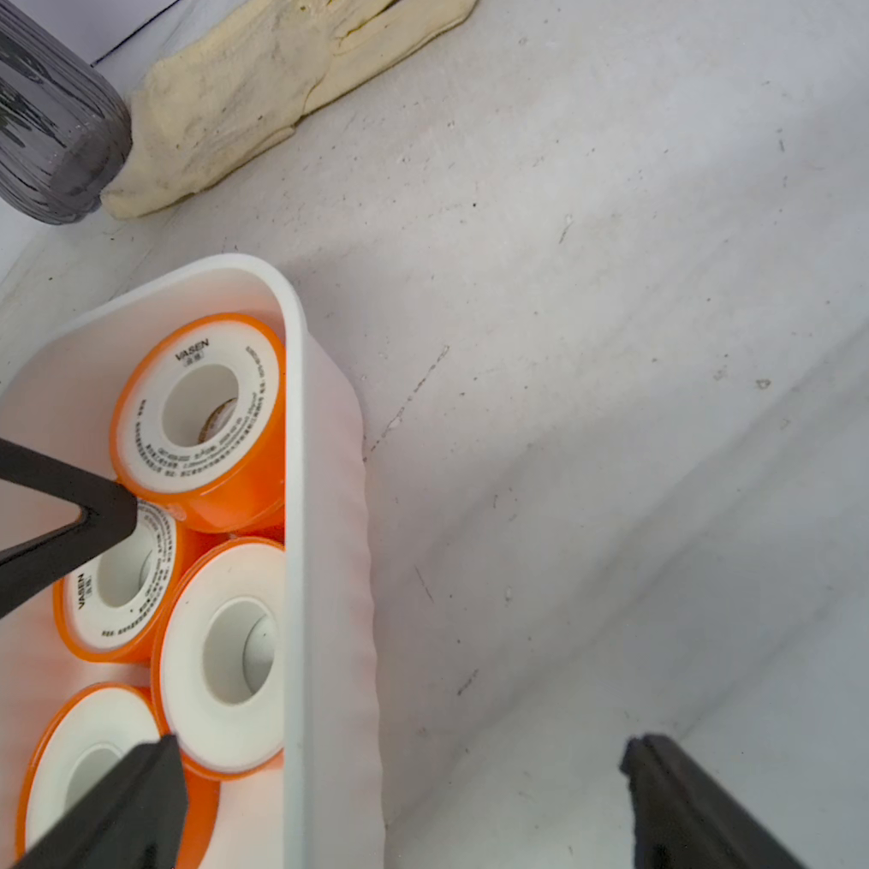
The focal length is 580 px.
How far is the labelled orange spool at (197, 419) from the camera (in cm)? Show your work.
True size ≈ 7.3 cm
Edge pixels: (197, 320), (197, 530)
Size in the image = 530 - 320 = 210 px
Distance from the camera = focal length × true size / size in the image = 580 × 7.3 / 210 = 20.2 cm
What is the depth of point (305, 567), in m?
0.146
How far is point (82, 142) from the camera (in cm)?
37.4
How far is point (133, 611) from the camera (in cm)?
22.1
